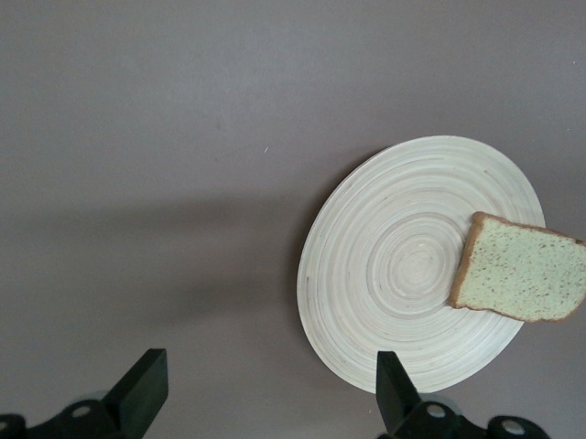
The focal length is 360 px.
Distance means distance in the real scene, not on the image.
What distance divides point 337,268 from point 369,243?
0.045 metres

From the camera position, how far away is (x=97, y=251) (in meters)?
0.345

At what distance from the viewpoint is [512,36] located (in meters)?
0.385

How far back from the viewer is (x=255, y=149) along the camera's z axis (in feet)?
1.166

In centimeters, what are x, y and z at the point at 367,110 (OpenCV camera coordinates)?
(7.5, -11.9, 37.1)

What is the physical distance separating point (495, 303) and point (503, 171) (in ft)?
0.496

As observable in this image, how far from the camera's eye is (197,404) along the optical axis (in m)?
0.404

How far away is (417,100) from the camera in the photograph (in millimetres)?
380

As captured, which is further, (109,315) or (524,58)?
(524,58)

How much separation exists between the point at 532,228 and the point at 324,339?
0.259m

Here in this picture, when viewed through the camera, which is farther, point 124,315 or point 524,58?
point 524,58

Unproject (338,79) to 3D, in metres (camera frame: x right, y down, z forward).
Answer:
(0.043, -0.146, 0.357)

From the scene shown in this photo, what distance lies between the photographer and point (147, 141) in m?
0.333

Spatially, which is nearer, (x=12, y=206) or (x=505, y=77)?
(x=12, y=206)

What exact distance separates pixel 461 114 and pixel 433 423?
37.5 centimetres

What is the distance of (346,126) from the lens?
0.370 m

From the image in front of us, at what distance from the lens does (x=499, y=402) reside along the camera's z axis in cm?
50.4
